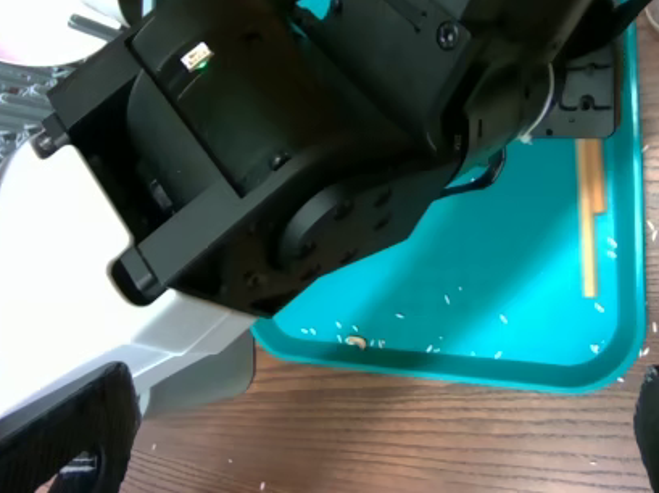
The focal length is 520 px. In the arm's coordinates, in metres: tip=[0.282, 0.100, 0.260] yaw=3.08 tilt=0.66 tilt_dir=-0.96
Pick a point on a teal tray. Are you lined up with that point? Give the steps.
Teal tray: pixel (469, 310)
Going straight down, the gripper lands at: (567, 282)
Error right in the image ≈ -0.066 m
Error up in the image ≈ -0.022 m
Image right, in the arm's axes = (cos(yaw), sin(yaw)) = (cos(3.08), sin(3.08)) = (-0.998, 0.062)
Image up, in the arm's axes = (-sin(yaw), cos(yaw)) = (-0.062, -0.998)
Move = error right · image right + error up · image up = -0.066 · (-0.998, 0.062) + (-0.022) · (-0.062, -0.998) = (0.067, 0.018) m
Target = tip + move = (0.282, 0.100) + (0.067, 0.018) = (0.349, 0.118) m
Length of the move = √(0.067² + 0.018²) = 0.069 m
Lined up (within 0.02 m)? 0.069 ≥ 0.02, so no
